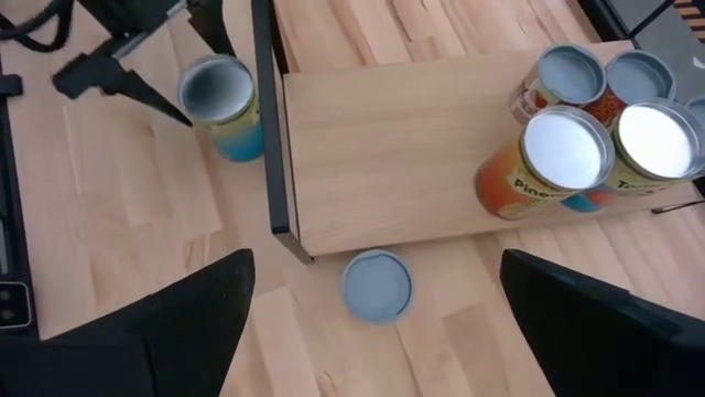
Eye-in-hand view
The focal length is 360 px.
the small blue-topped can depth estimate	324 mm
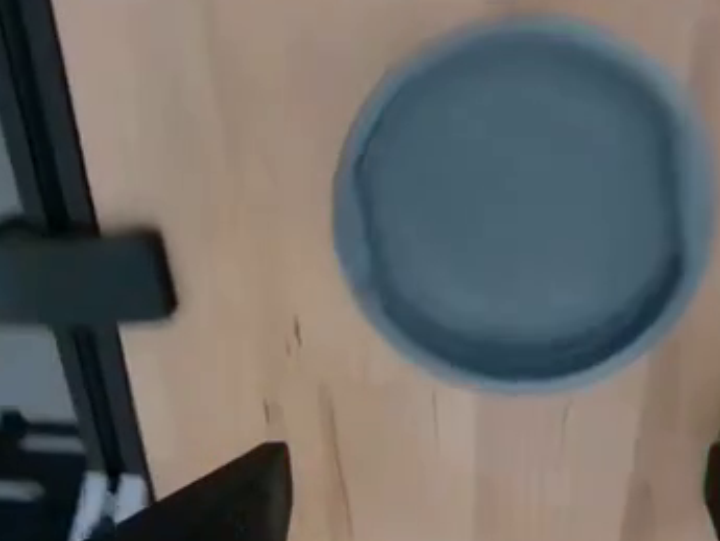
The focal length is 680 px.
the grey-topped can depth estimate	168 mm
